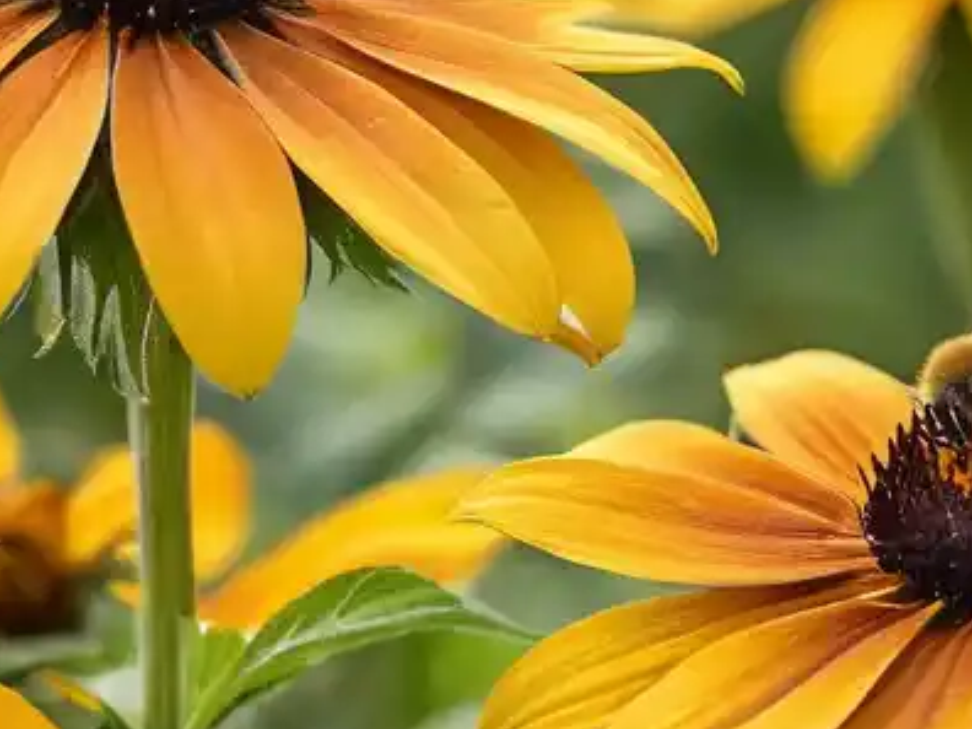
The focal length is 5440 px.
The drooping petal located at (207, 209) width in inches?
0.5 inches
